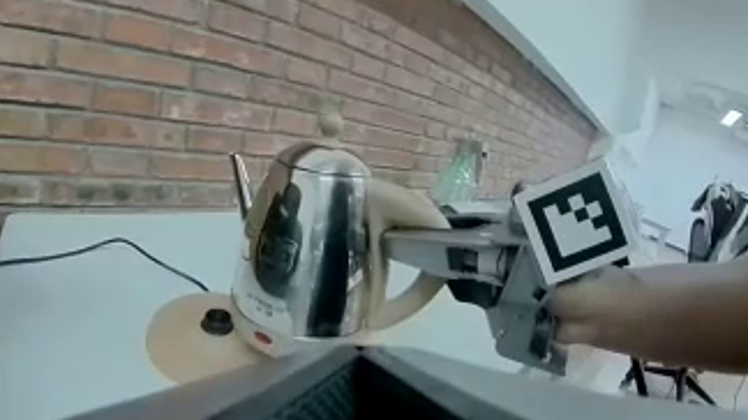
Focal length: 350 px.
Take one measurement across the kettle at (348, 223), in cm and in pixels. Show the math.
Real size: about 17.1 cm
Opposite edges: (244, 250), (432, 203)
Size in pixels = sqrt((432 - 244)^2 + (250 - 203)^2) = 194 px
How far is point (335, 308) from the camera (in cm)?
28.9
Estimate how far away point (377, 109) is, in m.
0.965
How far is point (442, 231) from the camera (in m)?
0.285
